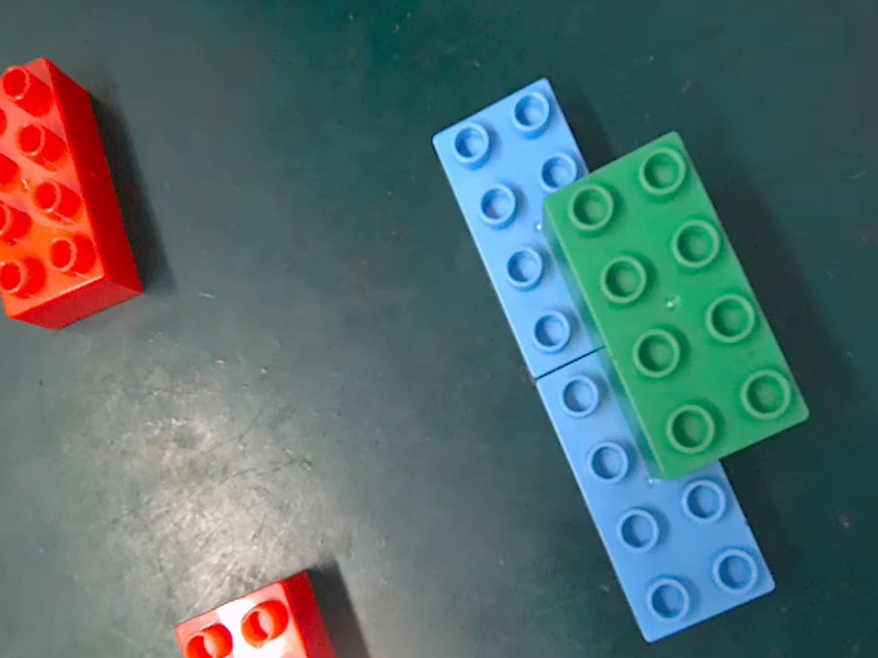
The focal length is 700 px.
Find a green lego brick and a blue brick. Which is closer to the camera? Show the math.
Green lego brick: pixel (658, 281), depth ≈ 15.6 cm
Blue brick: pixel (506, 151), depth ≈ 18.0 cm
Compare the depths: 15.6 < 18.0
Closer to the camera: green lego brick
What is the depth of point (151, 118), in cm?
21.8
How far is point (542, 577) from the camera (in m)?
0.191
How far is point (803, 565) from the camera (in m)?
0.181
